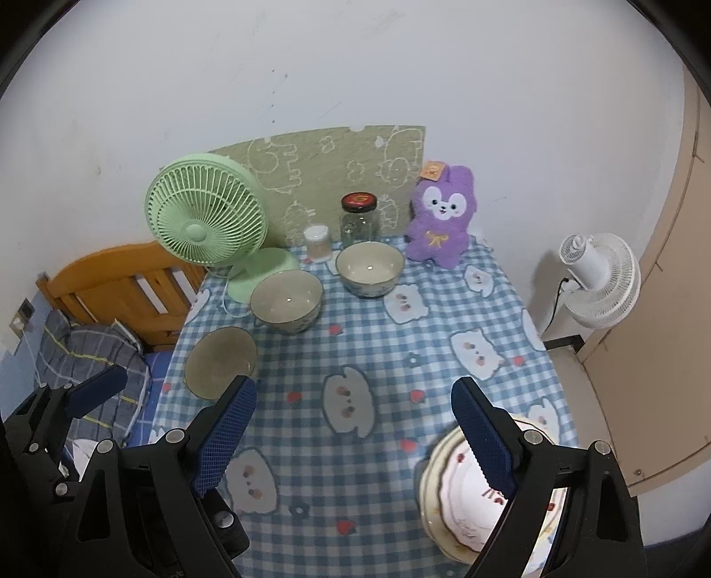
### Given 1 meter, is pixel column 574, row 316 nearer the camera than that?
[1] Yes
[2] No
[1] Yes

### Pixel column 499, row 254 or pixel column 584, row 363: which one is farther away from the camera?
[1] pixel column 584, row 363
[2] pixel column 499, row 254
[1] pixel column 584, row 363

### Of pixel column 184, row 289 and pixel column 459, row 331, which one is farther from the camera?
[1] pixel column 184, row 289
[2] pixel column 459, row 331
[1] pixel column 184, row 289

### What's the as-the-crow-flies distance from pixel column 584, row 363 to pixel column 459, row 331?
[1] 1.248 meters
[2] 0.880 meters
[1] 1.248 meters

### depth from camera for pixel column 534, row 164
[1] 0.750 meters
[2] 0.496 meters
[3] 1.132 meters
[2] 0.496 meters

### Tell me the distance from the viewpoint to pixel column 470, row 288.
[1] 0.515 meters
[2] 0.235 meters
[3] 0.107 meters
[1] 0.515 meters

